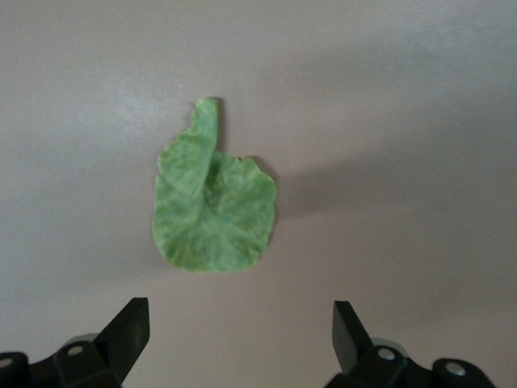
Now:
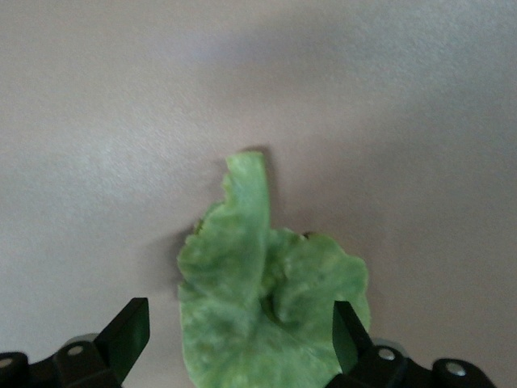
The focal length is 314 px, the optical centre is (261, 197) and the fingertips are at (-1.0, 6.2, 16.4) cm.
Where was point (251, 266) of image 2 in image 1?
[201, 170]
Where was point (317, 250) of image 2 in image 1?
[244, 167]
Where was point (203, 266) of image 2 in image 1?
[173, 166]
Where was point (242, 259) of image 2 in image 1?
[196, 165]
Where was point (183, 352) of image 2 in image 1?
[153, 224]
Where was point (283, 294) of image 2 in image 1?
[221, 196]
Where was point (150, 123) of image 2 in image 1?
[152, 71]
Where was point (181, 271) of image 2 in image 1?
[159, 169]
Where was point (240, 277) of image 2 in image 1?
[193, 177]
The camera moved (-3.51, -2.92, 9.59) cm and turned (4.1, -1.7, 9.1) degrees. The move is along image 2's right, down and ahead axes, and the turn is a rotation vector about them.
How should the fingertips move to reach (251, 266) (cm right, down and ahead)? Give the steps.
Same point in image 1: (201, 170)
Lens distortion: small
With the camera's turn undone = (201, 170) rotated by (-4.1, 1.7, -9.1) degrees = (209, 202)
Disparity in y = 202 - 266 = -64 px
Pixels from centre = 202 - 197 = 5 px
Depth = (focal length × move down - pixels from centre × move ahead) / disparity = (314 × (-2.92) - 5 × 9.59) / (-64) = (-916.88 - 47.95) / (-64) = -964.83 / (-64) = 15.1 cm
Right of the camera = (x - centre x) × depth / focal length = (251 - 261) × 15.1 / 314 = -0.5 cm
Down from the camera = (y - centre y) × depth / focal length = (266 - 197) × 15.1 / 314 = 3.3 cm
From the fingertips = (right, down, depth) - fingertips = (-0.5, 3.3, 15.1) - (-1.0, 6.2, 16.4) = (0.5, -2.9, -1.3) cm
If I closed now, would that point be between the fingertips? no
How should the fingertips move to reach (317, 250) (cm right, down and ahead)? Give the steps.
Same point in image 1: (244, 167)
Lens distortion: small
With the camera's turn undone = (244, 167) rotated by (-4.1, 1.7, -9.1) degrees = (251, 192)
Disparity in x = 251 - 317 = -66 px
Pixels from centre = 251 - 261 = -10 px
Depth = (focal length × move right - pixels from centre × move ahead) / disparity = (314 × (-3.51) - (-10) × 9.59) / (-66) = (-1102.14 - (-95.9)) / (-66) = -1006.24 / (-66) = 15.2 cm
Right of the camera = (x - centre x) × depth / focal length = (317 - 261) × 15.2 / 314 = 2.7 cm
Down from the camera = (y - centre y) × depth / focal length = (250 - 197) × 15.2 / 314 = 2.6 cm
From the fingertips = (right, down, depth) - fingertips = (2.7, 2.6, 15.2) - (-1.0, 6.2, 16.4) = (3.7, -3.6, -1.2) cm
If I closed now, would that point be between the fingertips? no
